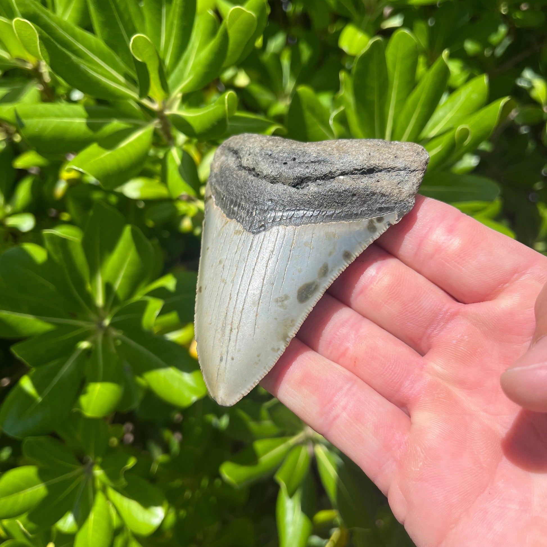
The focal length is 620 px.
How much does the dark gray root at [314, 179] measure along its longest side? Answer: I make the dark gray root at [314, 179] about 6.5 centimetres.
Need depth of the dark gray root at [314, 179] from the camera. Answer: That's 18.7 centimetres.
